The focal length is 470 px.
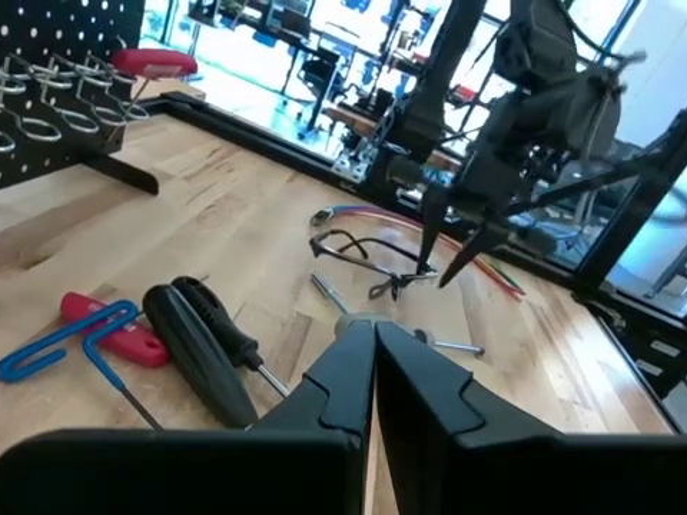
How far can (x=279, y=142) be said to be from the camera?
706mm

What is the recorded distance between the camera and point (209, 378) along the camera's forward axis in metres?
0.25

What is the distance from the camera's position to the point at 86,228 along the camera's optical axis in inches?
13.28

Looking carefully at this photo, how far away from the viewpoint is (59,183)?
1.227 ft

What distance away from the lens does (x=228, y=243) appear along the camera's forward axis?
0.40m

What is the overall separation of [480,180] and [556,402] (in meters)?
0.20

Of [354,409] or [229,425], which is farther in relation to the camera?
[229,425]

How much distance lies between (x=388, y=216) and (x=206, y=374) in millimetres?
427

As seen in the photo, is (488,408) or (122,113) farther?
(122,113)

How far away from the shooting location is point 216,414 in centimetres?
24.4

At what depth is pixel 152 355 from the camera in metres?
0.26

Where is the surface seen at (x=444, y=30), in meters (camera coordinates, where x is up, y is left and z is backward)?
(0.304, -0.135, -0.630)

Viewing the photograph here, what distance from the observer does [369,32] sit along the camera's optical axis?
3221 mm

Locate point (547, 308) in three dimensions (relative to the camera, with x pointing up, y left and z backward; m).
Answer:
(-0.064, -0.256, -0.589)

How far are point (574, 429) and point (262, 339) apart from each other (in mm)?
266

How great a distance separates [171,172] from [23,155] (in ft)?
0.51

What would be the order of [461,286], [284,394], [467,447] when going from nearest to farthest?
[467,447] → [284,394] → [461,286]
